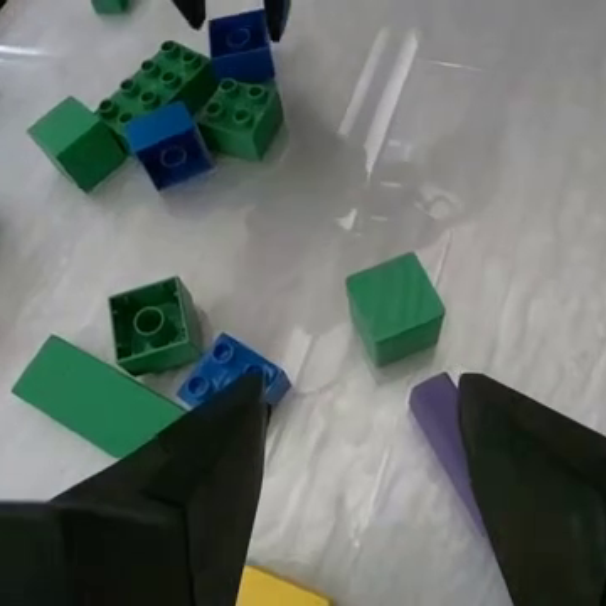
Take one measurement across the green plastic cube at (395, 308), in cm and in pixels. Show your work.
Physical size ≈ 3.8 cm
Edge pixels: (378, 265), (413, 352)
Apparent size = √((413 - 378)² + (352 - 265)²) = 94 px
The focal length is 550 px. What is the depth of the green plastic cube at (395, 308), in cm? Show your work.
Distance = focal length × physical size / apparent size = 550 × 3.8 / 94 = 22.2 cm
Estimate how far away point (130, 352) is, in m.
0.230
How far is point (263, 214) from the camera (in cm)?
26.9
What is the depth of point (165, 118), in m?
0.260
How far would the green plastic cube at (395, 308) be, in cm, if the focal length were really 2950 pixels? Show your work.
Distance = focal length × physical size / apparent size = 2950 × 3.8 / 94 = 119.3 cm
